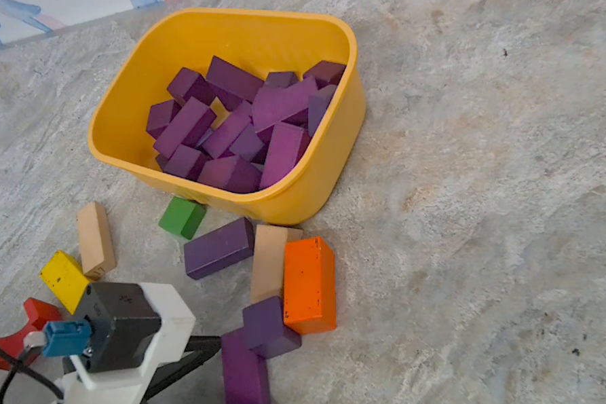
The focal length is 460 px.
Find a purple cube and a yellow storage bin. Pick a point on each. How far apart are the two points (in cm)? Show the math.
Purple cube: pixel (225, 246), depth ≈ 40.0 cm
Yellow storage bin: pixel (266, 42), depth ≈ 43.3 cm
Gap across the image ≈ 18.2 cm
Depth gap = 43.3 - 40.0 = 3.3 cm
Total distance = sqrt(gap across the image^2 + depth gap^2) = sqrt(18.2^2 + 3.3^2) = 18.5 cm
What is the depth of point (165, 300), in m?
0.262
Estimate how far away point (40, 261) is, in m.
0.506
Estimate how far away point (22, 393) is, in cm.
44.1
